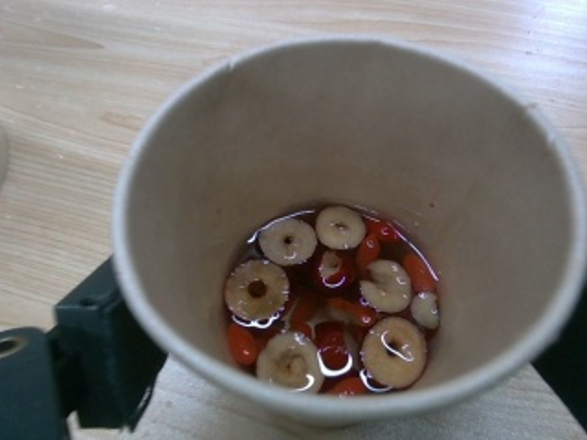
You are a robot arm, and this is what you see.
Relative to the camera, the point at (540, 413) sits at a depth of 12 cm.
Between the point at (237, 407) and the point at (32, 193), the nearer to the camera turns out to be the point at (237, 407).
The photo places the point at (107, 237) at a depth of 16 cm.
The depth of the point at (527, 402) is 12 cm.
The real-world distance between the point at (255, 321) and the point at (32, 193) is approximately 13 cm.
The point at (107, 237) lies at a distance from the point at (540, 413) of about 16 cm.
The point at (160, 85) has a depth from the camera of 21 cm.
